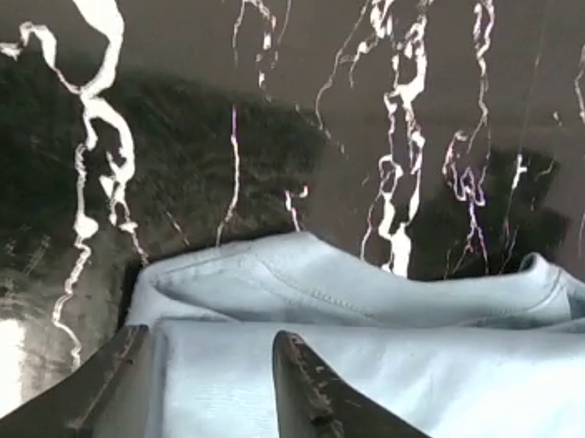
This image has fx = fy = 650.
(1) Which has the lower depth value, the surface at (x=514, y=282) or the surface at (x=20, y=116)?
Solution: The surface at (x=20, y=116)
(2) How much is the distance from the surface at (x=416, y=146) to the surface at (x=20, y=116) (centimeters)? A rough figure will do.
Solution: 16 centimetres
(3) Quick one: depth of the surface at (x=391, y=321) (centimeters)? A rough figure will do.
Solution: 27 centimetres
(4) Ranking the surface at (x=298, y=417) and the surface at (x=138, y=311) by distance from the camera, which comes out farther?
Solution: The surface at (x=138, y=311)
(5) How far from the camera would you say the surface at (x=416, y=146) is (centimeters)? A rough figure will do.
Solution: 29 centimetres
(6) Give the depth of the surface at (x=238, y=171) relative to the camera. (in centimeters) A rough figure will do.
Solution: 24 centimetres
(7) Determine the distance from the surface at (x=298, y=417) to the surface at (x=391, y=321). (in centimeters) A rough figure will do.
Solution: 17 centimetres
(8) Please give distance of the surface at (x=238, y=171) from the surface at (x=138, y=311). (in centimeters) A rough figure will do.
Solution: 6 centimetres
